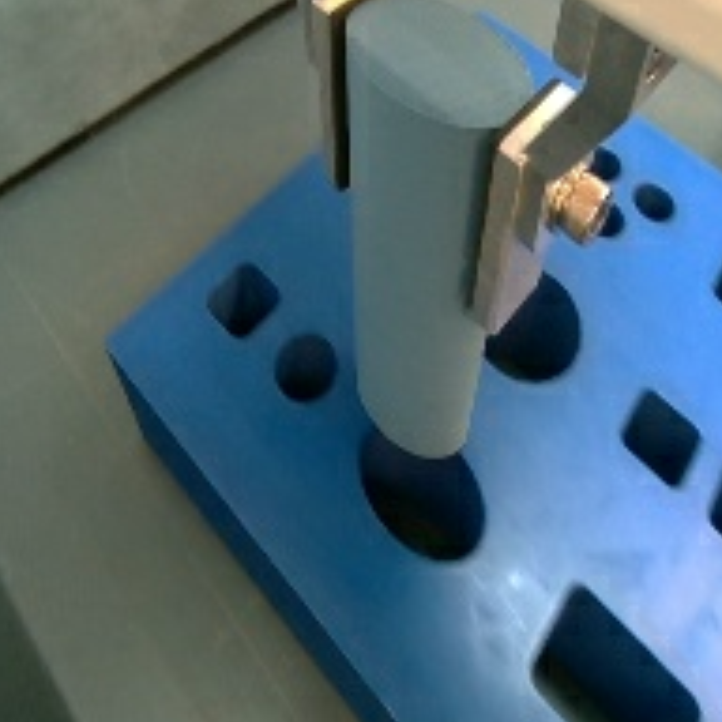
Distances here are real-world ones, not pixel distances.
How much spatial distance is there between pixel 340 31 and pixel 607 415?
136 mm

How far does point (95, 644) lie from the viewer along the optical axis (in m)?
0.21

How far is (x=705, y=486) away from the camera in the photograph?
19.1 cm

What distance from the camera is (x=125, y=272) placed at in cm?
29.0

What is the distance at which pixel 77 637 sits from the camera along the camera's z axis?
216mm

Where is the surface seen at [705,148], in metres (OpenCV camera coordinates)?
(0.208, -0.096, 0.342)

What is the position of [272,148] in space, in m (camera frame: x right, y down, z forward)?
(-0.049, -0.089, 0.331)

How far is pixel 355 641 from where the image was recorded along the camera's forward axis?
16.8 cm

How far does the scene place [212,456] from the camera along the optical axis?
7.58 inches

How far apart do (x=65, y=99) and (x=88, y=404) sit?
140mm

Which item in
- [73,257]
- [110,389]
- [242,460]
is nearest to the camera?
[242,460]

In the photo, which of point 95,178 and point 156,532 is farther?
point 95,178

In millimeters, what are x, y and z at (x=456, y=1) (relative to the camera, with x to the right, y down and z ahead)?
(65, -183, 391)

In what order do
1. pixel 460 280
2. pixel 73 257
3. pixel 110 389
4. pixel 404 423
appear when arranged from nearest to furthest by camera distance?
pixel 460 280
pixel 404 423
pixel 110 389
pixel 73 257

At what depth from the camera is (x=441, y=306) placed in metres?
0.14

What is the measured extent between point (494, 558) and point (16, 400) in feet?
0.68

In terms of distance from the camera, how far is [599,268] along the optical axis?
0.758ft

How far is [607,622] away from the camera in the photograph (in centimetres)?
17.7

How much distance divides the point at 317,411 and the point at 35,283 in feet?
0.56

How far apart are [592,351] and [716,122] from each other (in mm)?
224

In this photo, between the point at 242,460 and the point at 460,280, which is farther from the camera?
the point at 242,460

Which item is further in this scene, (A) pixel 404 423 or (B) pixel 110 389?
(B) pixel 110 389

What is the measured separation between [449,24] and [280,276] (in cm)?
11.7
